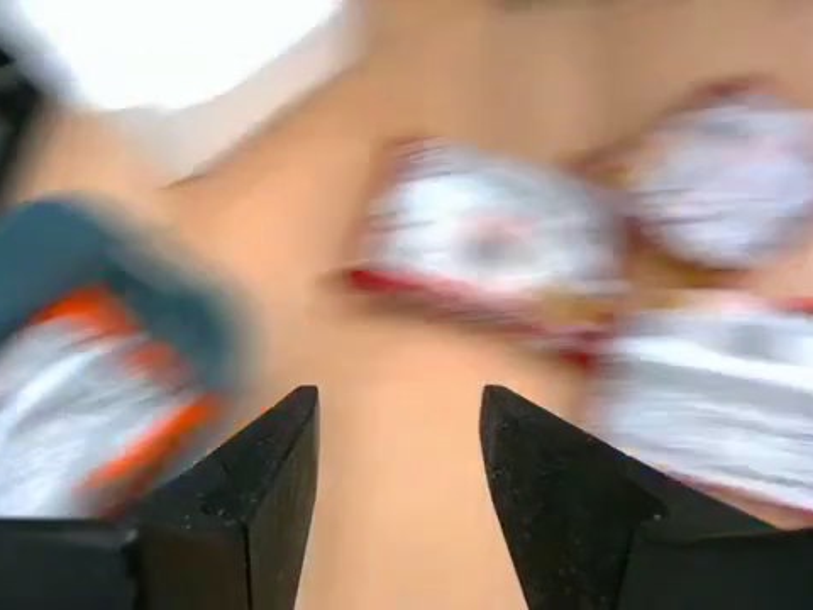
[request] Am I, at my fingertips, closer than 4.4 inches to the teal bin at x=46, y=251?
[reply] No.
